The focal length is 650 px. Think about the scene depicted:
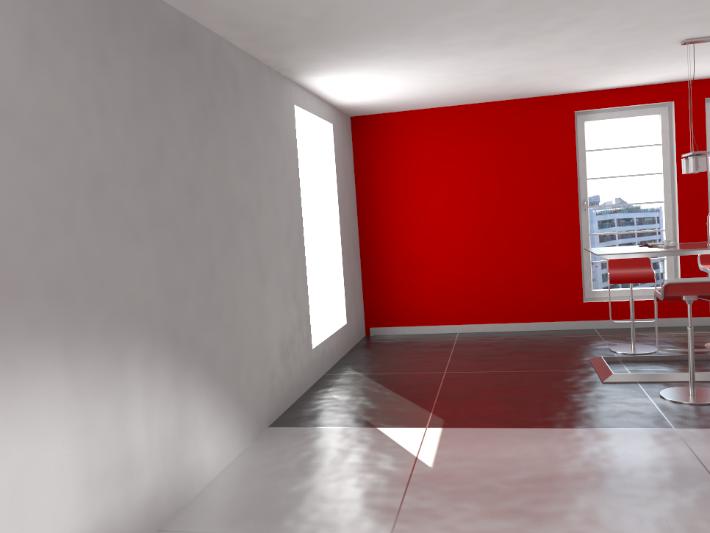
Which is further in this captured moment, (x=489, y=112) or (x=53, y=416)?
(x=489, y=112)

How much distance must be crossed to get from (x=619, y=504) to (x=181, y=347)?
2260 mm

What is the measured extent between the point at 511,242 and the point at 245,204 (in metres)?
3.93

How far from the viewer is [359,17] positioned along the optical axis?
3904 millimetres

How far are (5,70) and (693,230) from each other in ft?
22.1

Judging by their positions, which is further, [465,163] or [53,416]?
[465,163]

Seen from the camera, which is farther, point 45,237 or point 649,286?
point 649,286

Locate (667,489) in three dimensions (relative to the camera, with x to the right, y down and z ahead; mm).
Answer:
(1495, 1071, 3135)

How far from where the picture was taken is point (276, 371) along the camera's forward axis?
15.6 feet

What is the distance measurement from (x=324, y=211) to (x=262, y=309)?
252 centimetres

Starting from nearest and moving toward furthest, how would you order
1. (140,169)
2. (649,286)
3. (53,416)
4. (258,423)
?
1. (53,416)
2. (140,169)
3. (258,423)
4. (649,286)

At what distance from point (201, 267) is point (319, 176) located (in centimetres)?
339

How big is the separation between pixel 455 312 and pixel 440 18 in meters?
4.14

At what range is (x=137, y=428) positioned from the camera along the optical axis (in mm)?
2950

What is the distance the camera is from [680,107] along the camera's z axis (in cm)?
688

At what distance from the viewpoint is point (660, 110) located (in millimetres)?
7027

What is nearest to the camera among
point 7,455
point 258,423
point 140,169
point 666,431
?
point 7,455

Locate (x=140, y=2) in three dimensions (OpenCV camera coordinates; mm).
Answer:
(-1045, -1282, 3157)

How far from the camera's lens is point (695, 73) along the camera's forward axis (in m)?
6.46

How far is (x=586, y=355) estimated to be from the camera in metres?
6.01

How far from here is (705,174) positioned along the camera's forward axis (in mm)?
6884

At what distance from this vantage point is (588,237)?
7.30 meters

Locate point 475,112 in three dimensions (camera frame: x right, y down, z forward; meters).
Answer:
(1.36, -1.74, 7.34)
